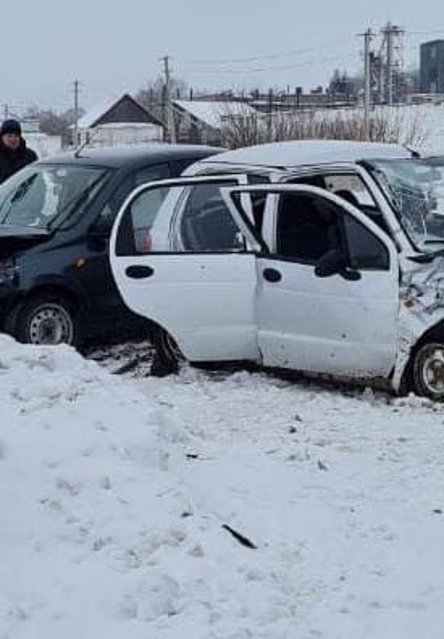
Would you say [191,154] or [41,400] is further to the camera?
[191,154]

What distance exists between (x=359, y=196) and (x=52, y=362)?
8.35ft

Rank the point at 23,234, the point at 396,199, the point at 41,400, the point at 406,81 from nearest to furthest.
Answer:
1. the point at 41,400
2. the point at 396,199
3. the point at 23,234
4. the point at 406,81

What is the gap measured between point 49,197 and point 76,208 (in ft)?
1.37

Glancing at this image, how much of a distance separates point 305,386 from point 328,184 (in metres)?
1.51

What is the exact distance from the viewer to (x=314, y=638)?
359 centimetres

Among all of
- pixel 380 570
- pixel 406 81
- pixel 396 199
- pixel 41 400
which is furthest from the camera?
pixel 406 81

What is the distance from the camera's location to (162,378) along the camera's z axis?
26.2 feet

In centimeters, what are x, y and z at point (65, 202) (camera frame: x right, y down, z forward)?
(-135, -101, 907)

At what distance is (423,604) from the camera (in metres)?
3.78

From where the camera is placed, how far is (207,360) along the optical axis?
7.73 m

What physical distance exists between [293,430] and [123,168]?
372 cm

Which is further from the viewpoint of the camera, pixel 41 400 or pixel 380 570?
pixel 41 400

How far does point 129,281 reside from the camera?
25.8 ft

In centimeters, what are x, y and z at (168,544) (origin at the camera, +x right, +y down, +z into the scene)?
(-21, 89, 420)

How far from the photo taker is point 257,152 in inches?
325

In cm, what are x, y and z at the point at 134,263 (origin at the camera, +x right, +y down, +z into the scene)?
(-65, -42, 784)

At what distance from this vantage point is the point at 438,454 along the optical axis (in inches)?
222

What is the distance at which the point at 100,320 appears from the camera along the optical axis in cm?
875

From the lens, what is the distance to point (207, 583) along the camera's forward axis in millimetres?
3954

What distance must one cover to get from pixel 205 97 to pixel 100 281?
59679mm

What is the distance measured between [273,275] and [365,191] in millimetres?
886
